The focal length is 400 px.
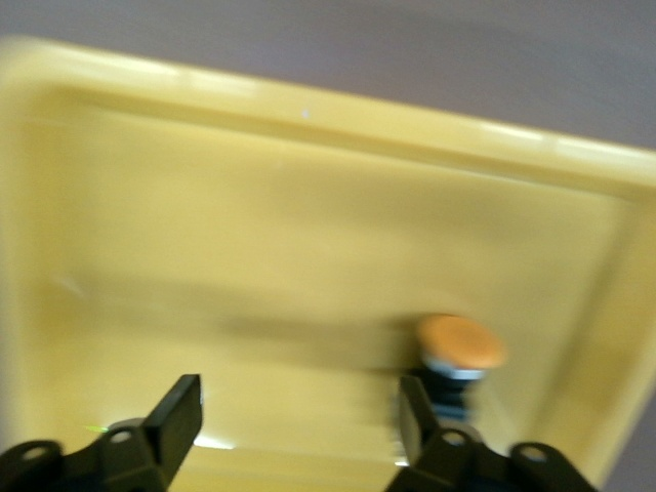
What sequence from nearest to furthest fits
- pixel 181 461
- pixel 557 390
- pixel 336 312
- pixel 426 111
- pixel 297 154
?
pixel 181 461, pixel 426 111, pixel 297 154, pixel 336 312, pixel 557 390

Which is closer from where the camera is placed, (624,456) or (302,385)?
(302,385)

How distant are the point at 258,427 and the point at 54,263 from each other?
0.143 meters

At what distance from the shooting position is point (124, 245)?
0.194 meters

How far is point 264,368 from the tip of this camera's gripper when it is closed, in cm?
6.3

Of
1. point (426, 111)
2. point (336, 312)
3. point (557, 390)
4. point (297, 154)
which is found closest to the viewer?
point (426, 111)

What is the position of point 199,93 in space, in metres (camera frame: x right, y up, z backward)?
(-0.050, 0.059, -0.150)

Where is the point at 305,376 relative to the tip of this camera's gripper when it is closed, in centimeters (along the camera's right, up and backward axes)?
(-0.3, -1.3, -6.0)

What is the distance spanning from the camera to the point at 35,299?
0.193m

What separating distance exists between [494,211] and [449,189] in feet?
0.086

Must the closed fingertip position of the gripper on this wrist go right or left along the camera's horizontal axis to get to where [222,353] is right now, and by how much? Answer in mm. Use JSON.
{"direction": "left", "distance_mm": 48}

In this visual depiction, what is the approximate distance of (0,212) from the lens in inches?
6.60

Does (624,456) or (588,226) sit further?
(624,456)

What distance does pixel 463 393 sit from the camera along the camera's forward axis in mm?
200

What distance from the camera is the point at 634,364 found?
200 millimetres

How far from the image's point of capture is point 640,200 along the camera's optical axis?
18.7 centimetres

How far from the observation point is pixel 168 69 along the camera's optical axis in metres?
0.148

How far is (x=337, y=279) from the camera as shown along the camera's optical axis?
0.204 meters

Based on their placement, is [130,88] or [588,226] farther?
[588,226]

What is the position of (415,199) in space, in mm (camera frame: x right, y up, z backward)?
(41, 23, -191)

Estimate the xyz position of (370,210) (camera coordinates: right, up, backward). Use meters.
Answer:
(0.019, 0.018, -0.192)

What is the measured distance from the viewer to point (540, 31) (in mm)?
168

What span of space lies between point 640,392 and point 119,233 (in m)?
0.276

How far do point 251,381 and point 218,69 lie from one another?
6.38 inches

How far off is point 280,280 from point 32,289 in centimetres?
11.9

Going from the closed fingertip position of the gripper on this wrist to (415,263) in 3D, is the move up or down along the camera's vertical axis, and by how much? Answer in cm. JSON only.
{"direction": "up", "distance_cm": 5.1}

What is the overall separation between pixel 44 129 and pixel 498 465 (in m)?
0.213
